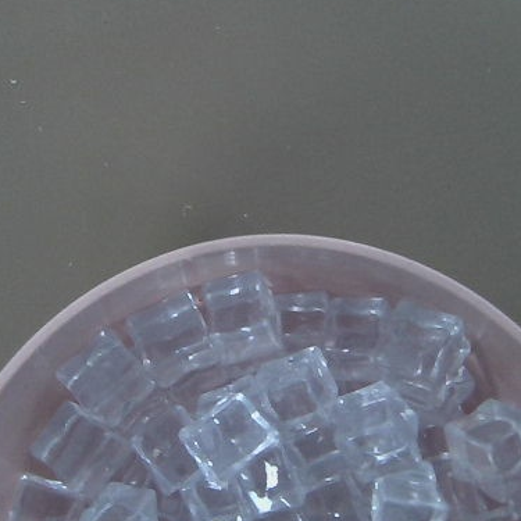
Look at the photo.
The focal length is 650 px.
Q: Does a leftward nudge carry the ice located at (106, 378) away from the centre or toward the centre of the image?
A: away from the centre
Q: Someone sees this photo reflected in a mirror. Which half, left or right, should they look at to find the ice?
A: right
